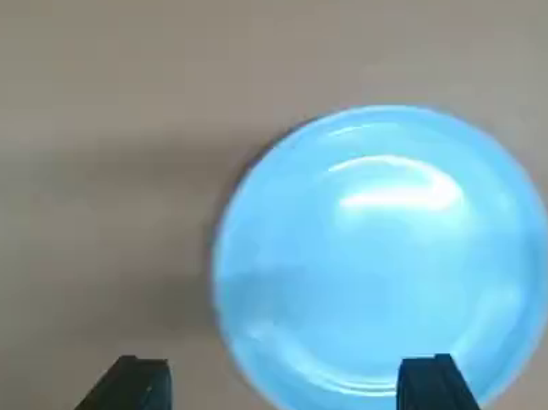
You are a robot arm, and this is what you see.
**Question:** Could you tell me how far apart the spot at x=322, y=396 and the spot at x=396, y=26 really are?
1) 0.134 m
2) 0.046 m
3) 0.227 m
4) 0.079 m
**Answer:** 3

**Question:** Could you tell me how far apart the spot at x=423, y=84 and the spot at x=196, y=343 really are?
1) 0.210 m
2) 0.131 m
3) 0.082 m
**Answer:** 1

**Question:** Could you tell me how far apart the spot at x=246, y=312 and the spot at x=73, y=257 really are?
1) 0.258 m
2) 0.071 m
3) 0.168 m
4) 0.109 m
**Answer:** 4

